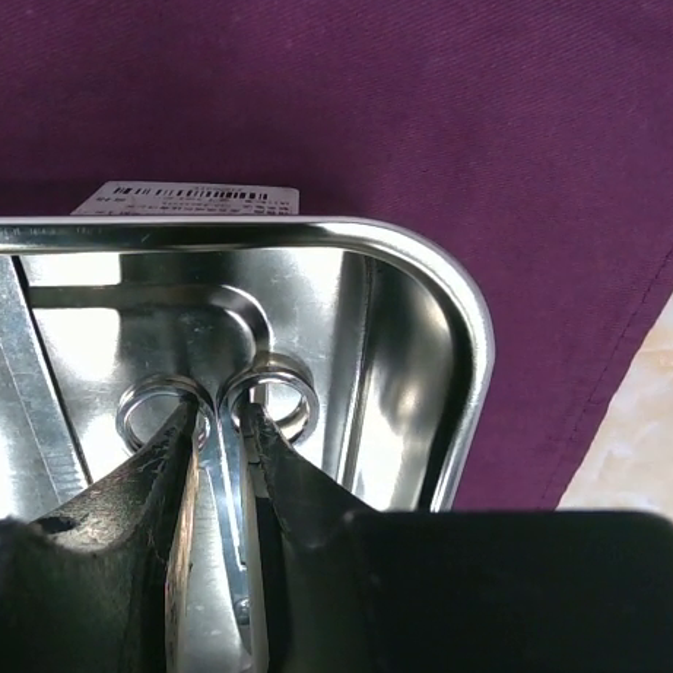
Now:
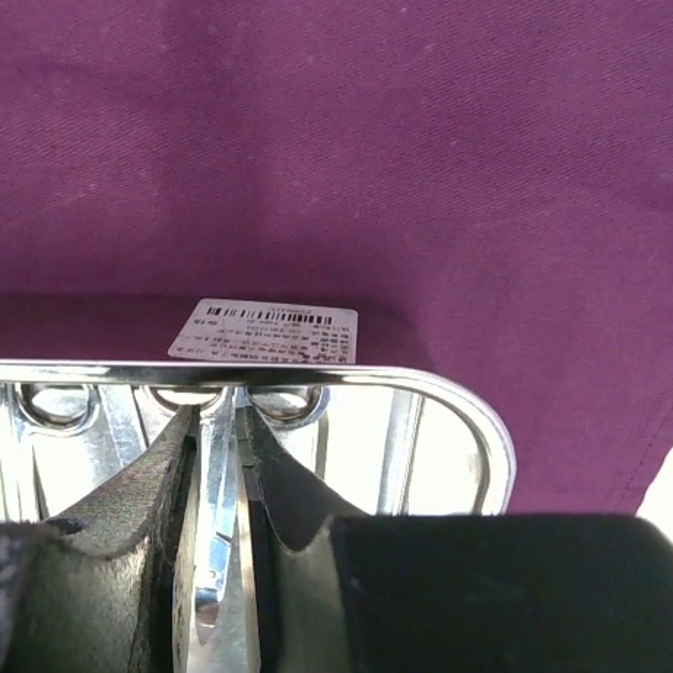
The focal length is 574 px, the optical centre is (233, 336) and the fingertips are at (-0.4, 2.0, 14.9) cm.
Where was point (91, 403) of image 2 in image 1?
out of view
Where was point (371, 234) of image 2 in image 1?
[308, 73]
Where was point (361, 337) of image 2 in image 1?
[303, 210]
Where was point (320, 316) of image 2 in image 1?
[253, 192]
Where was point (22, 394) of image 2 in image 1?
out of view
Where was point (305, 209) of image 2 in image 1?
[225, 34]
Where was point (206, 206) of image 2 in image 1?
[101, 34]
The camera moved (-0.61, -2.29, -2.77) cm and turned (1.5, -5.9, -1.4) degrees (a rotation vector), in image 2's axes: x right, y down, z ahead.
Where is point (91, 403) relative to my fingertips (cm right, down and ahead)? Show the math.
Match in image 1: out of view, so can't triangulate
Estimated depth ≈ 16.4 cm
Right of the camera = (x - centre x) · depth / focal length = (91 - 233) · 16.4 / 574 = -4.1 cm
Down from the camera = (y - centre y) · depth / focal length = (403 - 336) · 16.4 / 574 = 1.9 cm
From the fingertips = (right, down, depth) - fingertips = (-4.1, 1.9, 16.4) - (-0.4, 2.0, 14.9) = (-3.7, -0.1, 1.5) cm
Would the fingertips close on that exact spot? maybe
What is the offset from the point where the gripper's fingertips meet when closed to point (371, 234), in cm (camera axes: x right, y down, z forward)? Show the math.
Match in image 1: (308, 73)
Lens distortion: small
Corrected for the turn = (308, 73) rotated by (-1.5, 5.9, 1.4) degrees = (374, 89)
Shift in y = 89 - 234 = -145 px
Pixels from centre = 89 - 336 = -247 px
Depth = (focal length · move down - pixels from centre · move ahead) / shift = (574 · (-2.29) - (-247) · (-2.77)) / (-145) = (-1314.46 - 684.19) / (-145) = -1998.65 / (-145) = 13.8 cm
Right of the camera = (x - centre x) · depth / focal length = (371 - 233) · 13.8 / 574 = 3.3 cm
Down from the camera = (y - centre y) · depth / focal length = (234 - 336) · 13.8 / 574 = -2.5 cm
From the fingertips = (right, down, depth) - fingertips = (3.3, -2.5, 13.8) - (-0.4, 2.0, 14.9) = (3.7, -4.5, -1.1) cm
Would the fingertips close on that exact spot? no
